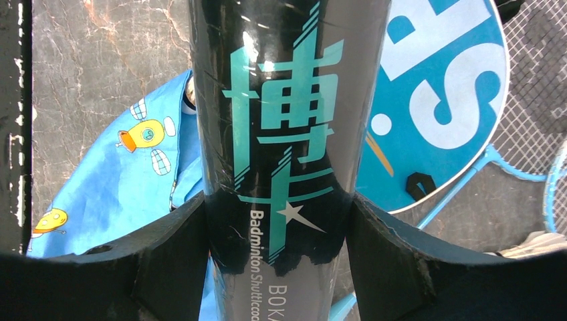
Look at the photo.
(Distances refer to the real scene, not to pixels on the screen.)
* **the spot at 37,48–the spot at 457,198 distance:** 17.1 inches
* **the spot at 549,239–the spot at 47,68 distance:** 20.3 inches
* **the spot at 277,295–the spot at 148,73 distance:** 9.1 inches
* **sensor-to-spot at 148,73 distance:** 10.3 inches
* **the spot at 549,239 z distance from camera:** 11.9 inches
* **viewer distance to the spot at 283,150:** 3.4 inches
